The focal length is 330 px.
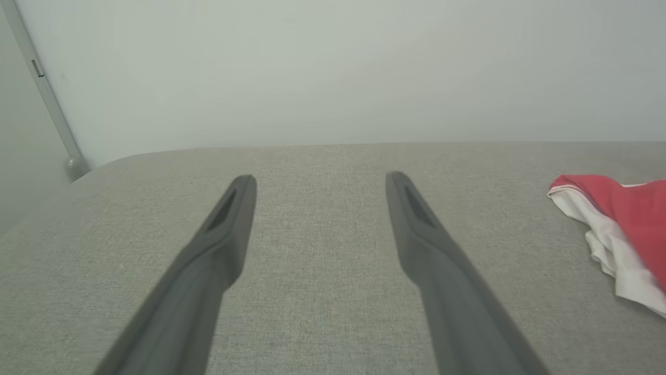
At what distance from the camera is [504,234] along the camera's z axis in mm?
295

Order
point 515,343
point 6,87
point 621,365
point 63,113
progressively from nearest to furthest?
point 515,343 → point 621,365 → point 6,87 → point 63,113

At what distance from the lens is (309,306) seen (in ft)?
0.81

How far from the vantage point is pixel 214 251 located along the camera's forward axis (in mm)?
77

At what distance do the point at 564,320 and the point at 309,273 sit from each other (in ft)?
0.61

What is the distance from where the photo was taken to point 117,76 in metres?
0.66

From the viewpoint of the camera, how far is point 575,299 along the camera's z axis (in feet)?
0.78

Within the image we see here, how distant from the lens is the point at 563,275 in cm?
25.5

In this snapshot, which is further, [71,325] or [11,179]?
[11,179]

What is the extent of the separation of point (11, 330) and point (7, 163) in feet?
1.74

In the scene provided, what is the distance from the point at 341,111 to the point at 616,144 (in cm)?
45.7

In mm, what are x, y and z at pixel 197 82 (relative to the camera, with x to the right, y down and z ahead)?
(-278, -214, 657)

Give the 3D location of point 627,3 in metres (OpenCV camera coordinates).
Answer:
(0.519, -0.321, 0.522)

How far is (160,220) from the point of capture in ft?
1.13

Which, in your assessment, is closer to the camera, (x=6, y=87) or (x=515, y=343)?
(x=515, y=343)

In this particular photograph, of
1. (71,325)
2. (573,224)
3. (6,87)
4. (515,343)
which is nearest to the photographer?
(515,343)

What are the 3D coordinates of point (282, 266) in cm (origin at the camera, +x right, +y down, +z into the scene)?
(-4.1, 6.5, 27.9)

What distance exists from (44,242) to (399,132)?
58.1cm

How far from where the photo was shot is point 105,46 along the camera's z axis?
2.063 ft

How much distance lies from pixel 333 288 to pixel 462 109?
52.1 cm

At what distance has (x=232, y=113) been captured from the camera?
687mm

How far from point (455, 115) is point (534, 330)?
50.8cm
